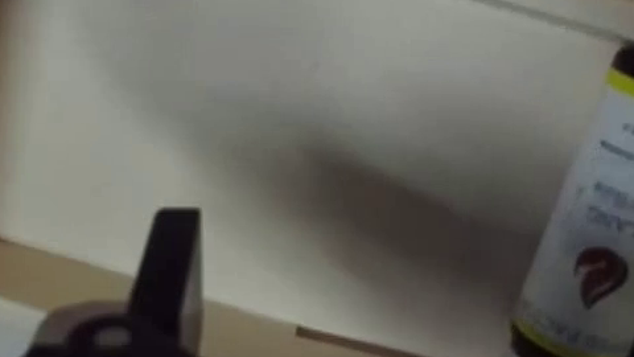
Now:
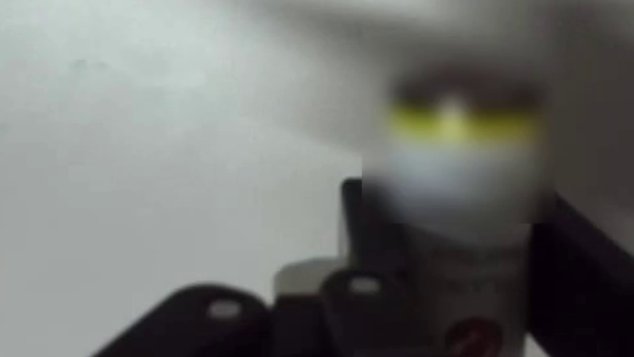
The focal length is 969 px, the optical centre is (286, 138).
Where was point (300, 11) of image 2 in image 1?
out of view
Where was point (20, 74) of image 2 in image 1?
out of view
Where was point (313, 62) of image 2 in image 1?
out of view
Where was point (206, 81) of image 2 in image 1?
out of view
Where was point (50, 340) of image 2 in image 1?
out of view
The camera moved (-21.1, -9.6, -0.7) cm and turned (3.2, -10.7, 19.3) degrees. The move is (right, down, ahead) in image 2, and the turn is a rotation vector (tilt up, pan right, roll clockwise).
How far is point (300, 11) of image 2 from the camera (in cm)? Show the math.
Same point in image 1: out of view, so can't triangulate
Depth by eye ≈ 22.1 cm
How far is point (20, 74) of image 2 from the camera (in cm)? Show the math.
Same point in image 1: out of view, so can't triangulate
Depth by eye ≈ 23.7 cm
